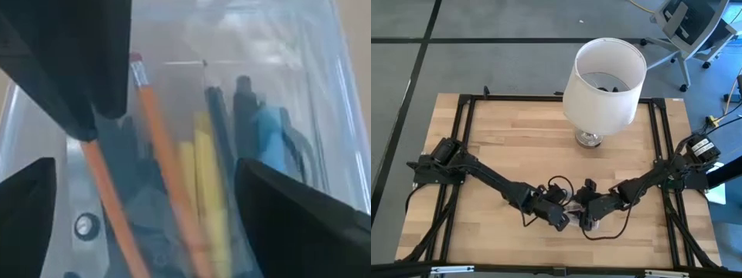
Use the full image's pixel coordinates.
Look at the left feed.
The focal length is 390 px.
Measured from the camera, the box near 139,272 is 14.0 cm away.
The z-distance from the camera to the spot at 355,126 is 16.8 cm.
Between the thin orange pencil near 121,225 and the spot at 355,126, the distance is 10.1 cm.
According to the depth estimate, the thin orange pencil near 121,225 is 14.4 cm from the camera.
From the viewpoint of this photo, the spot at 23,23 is 8.3 cm away.
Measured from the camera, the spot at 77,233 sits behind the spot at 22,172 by 5.5 cm.
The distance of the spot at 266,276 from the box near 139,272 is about 5.6 cm.
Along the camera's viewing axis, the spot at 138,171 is 15.3 cm out.
